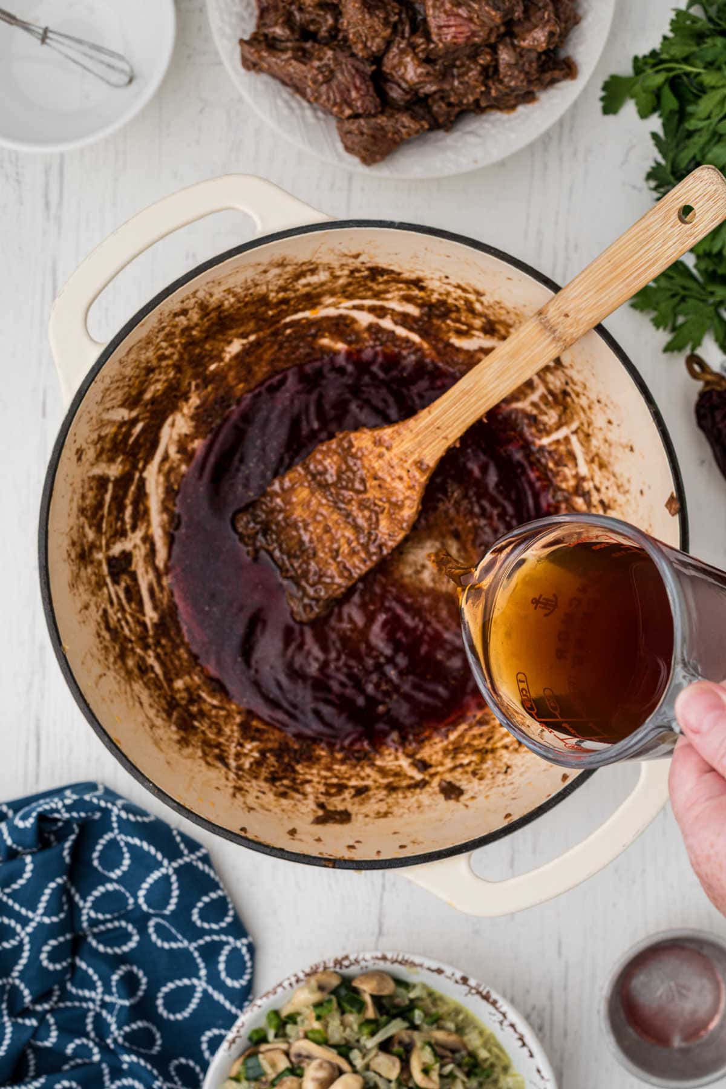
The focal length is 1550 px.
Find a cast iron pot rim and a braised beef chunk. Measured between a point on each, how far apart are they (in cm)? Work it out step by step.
Cast iron pot rim: pixel (47, 576), depth ≈ 66.2 cm
Braised beef chunk: pixel (316, 74), depth ≈ 68.4 cm
Offset in the image plane ≈ 24.9 cm
Depth offset = 68.4 - 66.2 = 2.2 cm
Straight-line distance = √(offset in the image plane² + depth offset²) = √(24.9² + 2.2²) = 25.0 cm
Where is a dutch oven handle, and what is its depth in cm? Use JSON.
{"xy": [140, 239], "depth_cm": 65.5}
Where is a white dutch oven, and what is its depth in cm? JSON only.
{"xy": [133, 524], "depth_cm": 73.9}
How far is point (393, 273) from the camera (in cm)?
71.1
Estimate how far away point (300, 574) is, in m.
0.730
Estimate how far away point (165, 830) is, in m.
0.758
